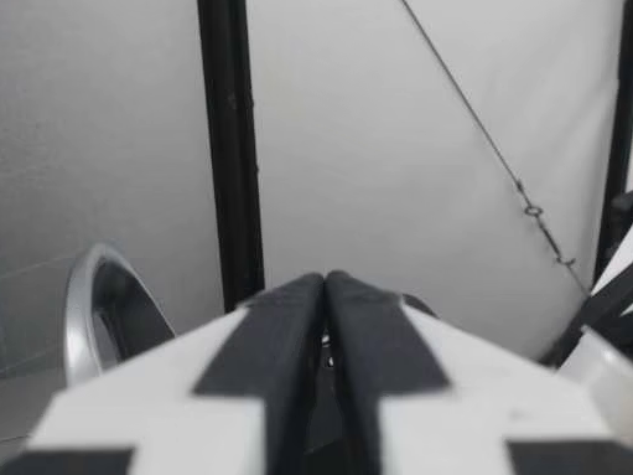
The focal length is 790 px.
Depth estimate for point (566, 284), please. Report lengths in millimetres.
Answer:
800 mm
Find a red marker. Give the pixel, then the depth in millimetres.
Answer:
not visible
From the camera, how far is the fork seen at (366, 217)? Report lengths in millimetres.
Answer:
not visible
